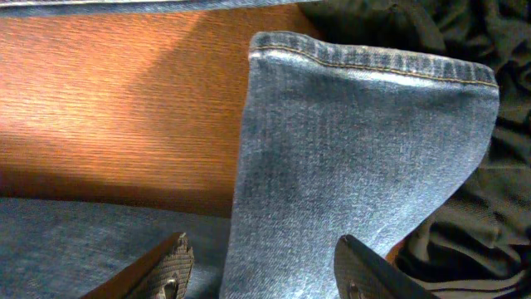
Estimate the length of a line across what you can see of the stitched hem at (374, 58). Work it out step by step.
Physical size ≈ 1.2 cm
Edges: (373, 70), (377, 47)
Size in the image = √((377 - 373)² + (70 - 47)²) = 23 px
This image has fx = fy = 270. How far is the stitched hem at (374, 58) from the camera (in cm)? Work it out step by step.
Depth = focal length · physical size / size in the image = 270 · 1.2 / 23 = 14.1 cm
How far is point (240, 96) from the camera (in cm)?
16.1
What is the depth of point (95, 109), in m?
0.155
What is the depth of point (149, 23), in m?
0.141
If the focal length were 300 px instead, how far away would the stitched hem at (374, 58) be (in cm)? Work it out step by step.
Depth = focal length · physical size / size in the image = 300 · 1.2 / 23 = 15.7 cm
